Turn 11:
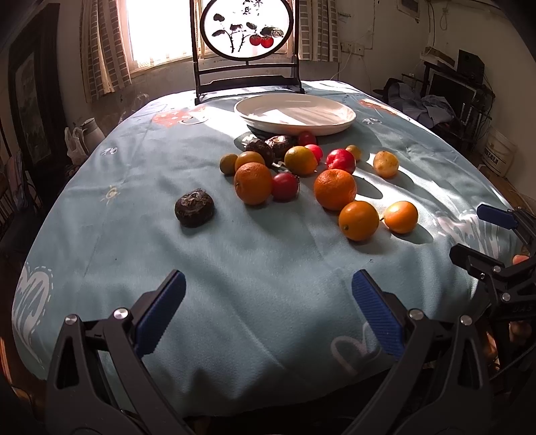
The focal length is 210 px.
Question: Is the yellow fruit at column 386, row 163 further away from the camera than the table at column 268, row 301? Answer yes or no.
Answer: Yes.

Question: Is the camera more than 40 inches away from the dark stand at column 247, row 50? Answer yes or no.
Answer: No.

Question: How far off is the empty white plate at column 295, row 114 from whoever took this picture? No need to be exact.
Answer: Around 17 inches.

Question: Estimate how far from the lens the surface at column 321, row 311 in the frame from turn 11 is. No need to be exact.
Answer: Around 5 inches.

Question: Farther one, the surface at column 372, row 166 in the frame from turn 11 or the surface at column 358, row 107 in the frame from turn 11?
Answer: The surface at column 358, row 107 in the frame from turn 11.

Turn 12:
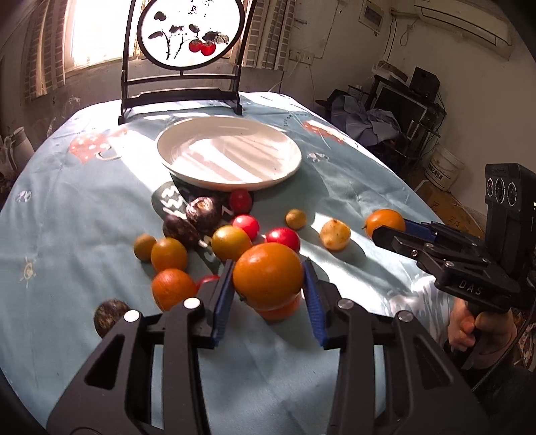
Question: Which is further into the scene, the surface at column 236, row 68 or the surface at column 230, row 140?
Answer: The surface at column 236, row 68.

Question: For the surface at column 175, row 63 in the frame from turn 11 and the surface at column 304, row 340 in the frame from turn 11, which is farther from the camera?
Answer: The surface at column 175, row 63 in the frame from turn 11.

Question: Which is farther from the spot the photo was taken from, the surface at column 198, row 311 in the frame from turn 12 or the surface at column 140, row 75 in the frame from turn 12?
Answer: The surface at column 140, row 75 in the frame from turn 12.

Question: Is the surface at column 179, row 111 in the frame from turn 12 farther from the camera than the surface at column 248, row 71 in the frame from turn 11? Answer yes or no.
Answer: No.

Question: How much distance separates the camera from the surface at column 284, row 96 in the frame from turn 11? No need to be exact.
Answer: Around 19 inches.

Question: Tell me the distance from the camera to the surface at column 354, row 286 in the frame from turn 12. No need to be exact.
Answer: Around 8 inches.

